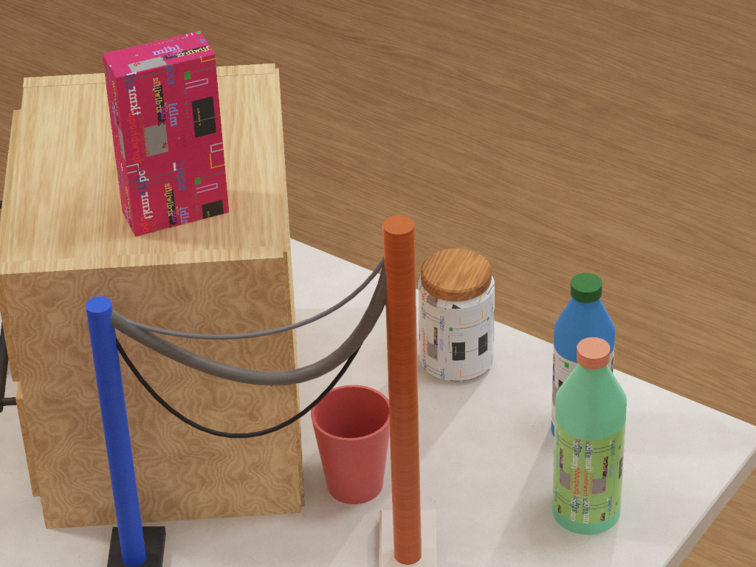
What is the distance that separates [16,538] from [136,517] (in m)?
0.157

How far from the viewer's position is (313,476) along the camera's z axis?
85.71 inches

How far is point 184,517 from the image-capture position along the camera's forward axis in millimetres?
2133

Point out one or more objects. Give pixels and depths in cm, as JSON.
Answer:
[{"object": "jar", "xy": [456, 314], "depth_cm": 221.5}, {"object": "box", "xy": [167, 132], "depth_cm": 191.3}]

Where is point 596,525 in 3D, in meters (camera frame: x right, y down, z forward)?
(0.208, 0.231, 2.098)

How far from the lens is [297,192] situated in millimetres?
3554

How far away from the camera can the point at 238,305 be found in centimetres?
196.9

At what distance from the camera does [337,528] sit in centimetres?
212.1

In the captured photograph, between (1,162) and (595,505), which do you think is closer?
(595,505)

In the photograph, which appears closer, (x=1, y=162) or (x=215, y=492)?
(x=215, y=492)

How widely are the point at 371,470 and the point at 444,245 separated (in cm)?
134.5

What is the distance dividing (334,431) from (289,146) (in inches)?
60.94

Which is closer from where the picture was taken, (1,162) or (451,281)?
(451,281)

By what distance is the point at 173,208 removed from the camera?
1965mm

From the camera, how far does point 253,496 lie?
212.1 cm

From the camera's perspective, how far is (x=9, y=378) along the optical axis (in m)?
2.304

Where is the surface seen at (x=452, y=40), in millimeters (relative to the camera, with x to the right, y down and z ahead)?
(132, -429, 3888)

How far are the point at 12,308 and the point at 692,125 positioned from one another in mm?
1931
